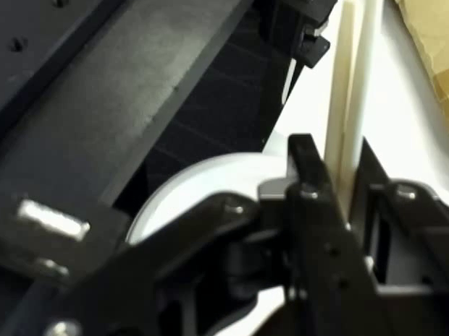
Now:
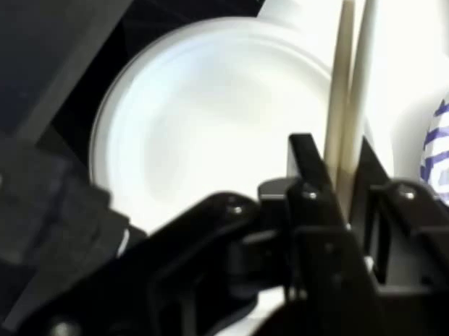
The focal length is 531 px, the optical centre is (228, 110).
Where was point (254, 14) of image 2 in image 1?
[259, 150]
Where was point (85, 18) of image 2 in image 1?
[130, 143]
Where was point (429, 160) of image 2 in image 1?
hidden
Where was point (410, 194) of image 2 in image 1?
on the gripper
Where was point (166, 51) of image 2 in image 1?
[185, 182]
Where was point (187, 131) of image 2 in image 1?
hidden
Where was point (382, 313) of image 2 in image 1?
on the gripper
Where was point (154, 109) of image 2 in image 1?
hidden
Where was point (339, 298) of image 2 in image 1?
on the gripper
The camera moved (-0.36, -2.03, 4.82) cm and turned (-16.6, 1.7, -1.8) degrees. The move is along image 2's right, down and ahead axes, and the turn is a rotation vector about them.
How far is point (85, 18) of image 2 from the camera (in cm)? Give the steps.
Same point in image 1: (130, 143)
Lens distortion: small
Corrected for the turn = (130, 143) rotated by (16.6, -1.7, 1.8) degrees = (112, -17)
Disparity in y = -17 - 18 = -35 px
Pixels from centre = -17 - 110 = -127 px
Depth = (focal length * move down - pixels from centre * move ahead) / disparity = (531 * (-2.03) - (-127) * 4.82) / (-35) = (-1077.93 - (-612.14)) / (-35) = -465.79 / (-35) = 13.3 cm
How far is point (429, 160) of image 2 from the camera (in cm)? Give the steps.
Same point in image 1: hidden, so can't triangulate
Estimated depth ≈ 25.9 cm
